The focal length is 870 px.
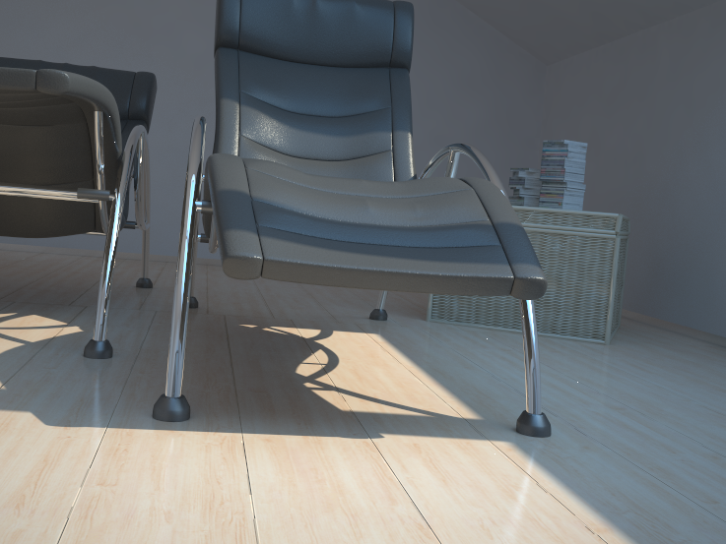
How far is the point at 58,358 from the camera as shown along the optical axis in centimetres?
222

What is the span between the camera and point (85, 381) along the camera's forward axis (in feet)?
6.55

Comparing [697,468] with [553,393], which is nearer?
[697,468]

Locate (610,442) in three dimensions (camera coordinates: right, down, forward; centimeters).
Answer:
(52, 36, 186)

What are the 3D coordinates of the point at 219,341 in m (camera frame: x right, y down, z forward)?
(-0.44, 0.21, 2.69)

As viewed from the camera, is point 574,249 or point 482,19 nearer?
point 574,249

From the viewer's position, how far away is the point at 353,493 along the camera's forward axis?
1386 mm

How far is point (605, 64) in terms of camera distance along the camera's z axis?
495 cm

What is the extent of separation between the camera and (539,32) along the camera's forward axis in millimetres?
5373

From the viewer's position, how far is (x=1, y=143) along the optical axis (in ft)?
8.16

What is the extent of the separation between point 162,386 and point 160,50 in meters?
3.82

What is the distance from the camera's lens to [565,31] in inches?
202

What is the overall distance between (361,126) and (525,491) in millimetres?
1788

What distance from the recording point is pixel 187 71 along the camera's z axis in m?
5.42

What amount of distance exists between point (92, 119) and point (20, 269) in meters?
2.13

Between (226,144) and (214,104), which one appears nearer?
(226,144)

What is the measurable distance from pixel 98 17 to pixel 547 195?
3155mm

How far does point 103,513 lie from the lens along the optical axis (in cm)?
121

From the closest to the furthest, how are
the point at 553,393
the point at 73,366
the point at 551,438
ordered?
1. the point at 551,438
2. the point at 73,366
3. the point at 553,393

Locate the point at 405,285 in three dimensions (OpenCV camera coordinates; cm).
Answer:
(8, 3, 164)

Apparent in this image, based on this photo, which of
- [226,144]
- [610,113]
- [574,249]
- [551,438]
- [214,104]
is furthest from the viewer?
[214,104]

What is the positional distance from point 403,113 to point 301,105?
14.0 inches

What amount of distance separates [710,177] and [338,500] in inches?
120
